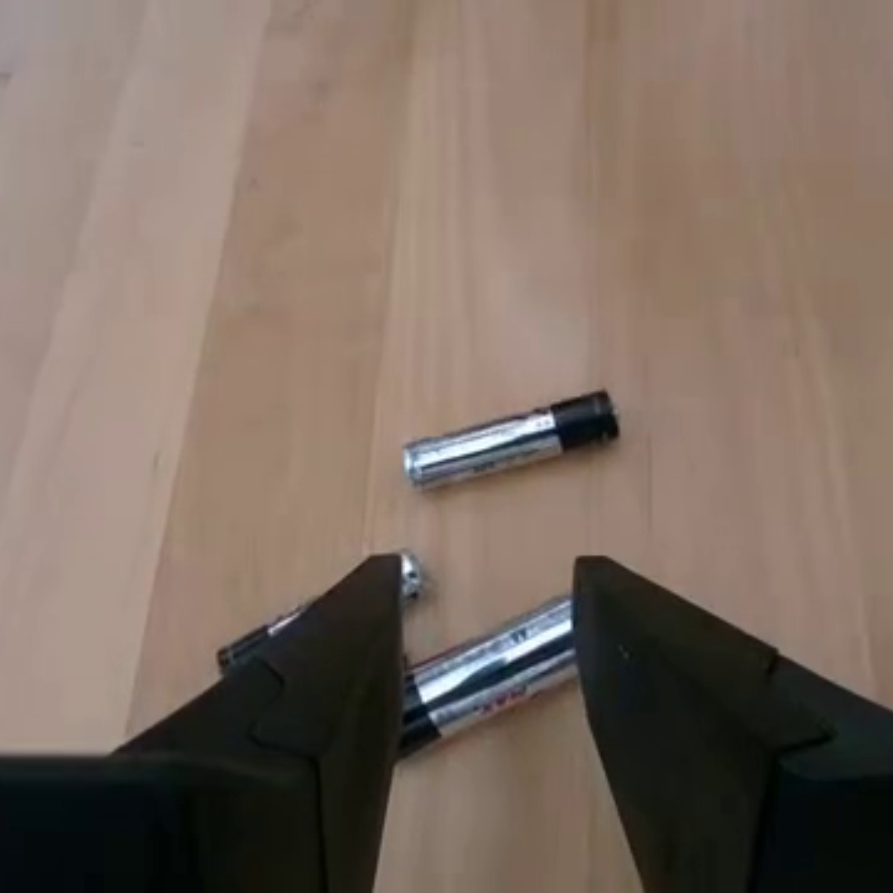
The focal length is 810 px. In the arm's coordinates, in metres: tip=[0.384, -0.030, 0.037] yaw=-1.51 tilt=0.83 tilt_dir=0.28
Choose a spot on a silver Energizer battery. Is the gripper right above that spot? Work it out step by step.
Silver Energizer battery: pixel (524, 437)
Where the gripper would land: (536, 653)
Error right in the picture ≈ 0.000 m
Error up in the picture ≈ 0.041 m
Picture right, in the arm's axes = (cos(yaw), sin(yaw)) = (cos(-1.51), sin(-1.51)) = (0.061, -0.998)
Picture up, in the arm's axes = (-sin(yaw), cos(yaw)) = (0.998, 0.061)
Move = error right × picture right + error up × picture up = 0.000 × (0.061, -0.998) + 0.041 × (0.998, 0.061) = (0.041, 0.003) m
Goal = tip + move = (0.384, -0.030) + (0.041, 0.003) = (0.425, -0.027) m
Length of the move = √(0.041² + 0.003²) = 0.041 m
Lined up (within 0.02 m)? 0.041 ≥ 0.02, so no
